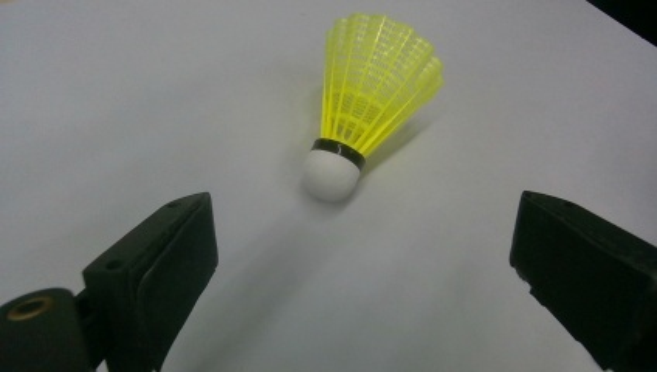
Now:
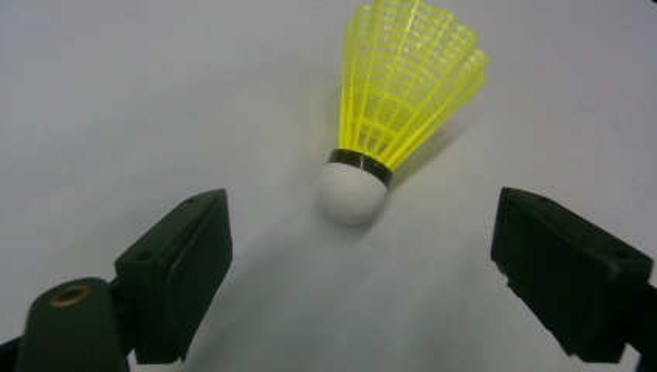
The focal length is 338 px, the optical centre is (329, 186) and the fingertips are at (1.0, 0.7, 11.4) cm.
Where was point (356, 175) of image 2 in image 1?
[335, 160]
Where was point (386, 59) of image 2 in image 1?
[359, 65]
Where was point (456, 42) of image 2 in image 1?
[416, 52]
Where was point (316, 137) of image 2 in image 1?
[301, 129]
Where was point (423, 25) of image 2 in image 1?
[389, 37]
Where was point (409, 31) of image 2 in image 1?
[378, 42]
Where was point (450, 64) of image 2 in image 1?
[411, 69]
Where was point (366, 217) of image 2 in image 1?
[343, 195]
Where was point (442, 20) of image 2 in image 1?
[404, 34]
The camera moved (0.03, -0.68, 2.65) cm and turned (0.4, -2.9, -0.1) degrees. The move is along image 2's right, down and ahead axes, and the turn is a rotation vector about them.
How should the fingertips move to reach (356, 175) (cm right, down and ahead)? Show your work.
In image 1: (335, 160)
Lens distortion: small
Without the rotation = (335, 160) rotated by (-0.4, 2.9, 0.1) degrees = (352, 162)
Parallax in y = 162 - 175 = -13 px
Pixels from centre = 162 - 186 = -24 px
Depth = (focal length * move down - pixels from centre * move ahead) / parallax = (338 * (-0.68) - (-24) * 2.65) / (-13) = (-229.84 - (-63.6)) / (-13) = -166.24 / (-13) = 12.8 cm
Right of the camera = (x - centre x) * depth / focal length = (356 - 329) * 12.8 / 338 = 1.0 cm
Down from the camera = (y - centre y) * depth / focal length = (175 - 186) * 12.8 / 338 = -0.4 cm
From the fingertips = (right, down, depth) - fingertips = (1.0, -0.4, 12.8) - (1.0, 0.7, 11.4) = (0.0, -1.1, 1.4) cm
Is that point where the fingertips would close? no
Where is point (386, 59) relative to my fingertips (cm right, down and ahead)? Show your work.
In image 1: (359, 65)
Lens distortion: small, but the point shifts too little to triangulate reliably
Estimated depth: about 12.6 cm
Right of the camera = (x - centre x) * depth / focal length = (386 - 329) * 12.6 / 338 = 2.1 cm
Down from the camera = (y - centre y) * depth / focal length = (59 - 186) * 12.6 / 338 = -4.7 cm
From the fingertips = (right, down, depth) - fingertips = (2.1, -4.7, 12.6) - (1.0, 0.7, 11.4) = (1.1, -5.4, 1.2) cm
Is that point where the fingertips would close? no
